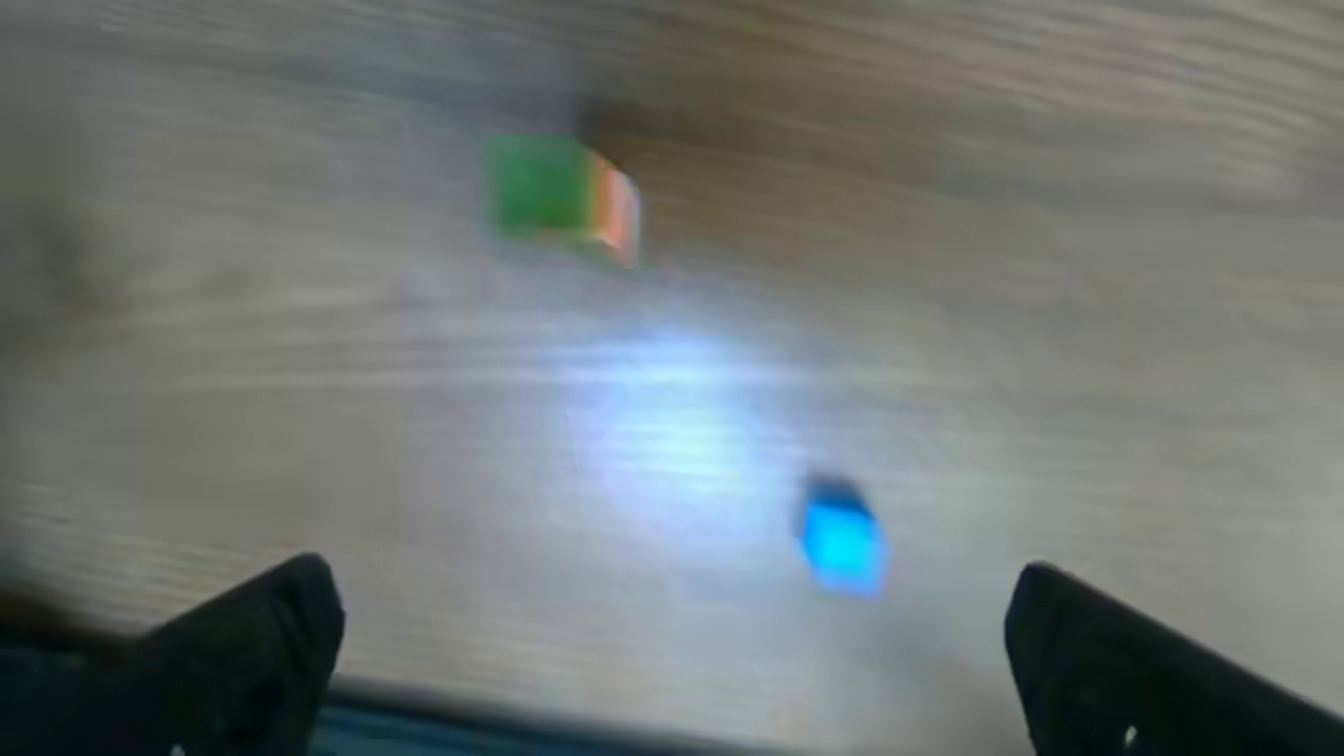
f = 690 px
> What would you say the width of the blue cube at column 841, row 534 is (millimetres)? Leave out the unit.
39
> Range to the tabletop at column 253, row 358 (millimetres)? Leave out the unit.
311
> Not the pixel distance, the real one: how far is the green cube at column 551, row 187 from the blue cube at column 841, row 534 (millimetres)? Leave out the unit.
192
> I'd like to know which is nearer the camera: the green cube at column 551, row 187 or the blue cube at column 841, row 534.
green cube
